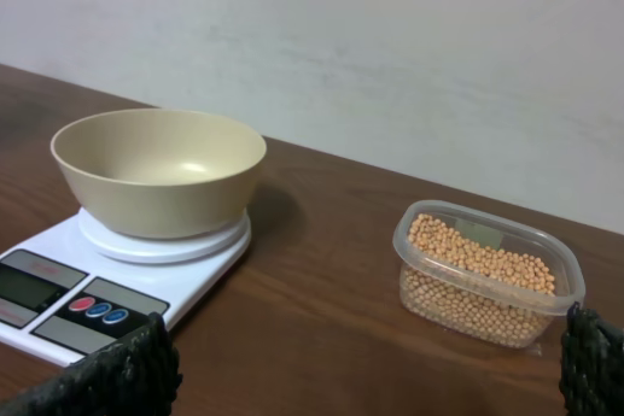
### To slide the white scale at pixel [73, 287] toward the centre of the photo, which side of it should I push, right or left?
Left

### Want the display farther from the image centre? Push it from which side, right or left?
Right

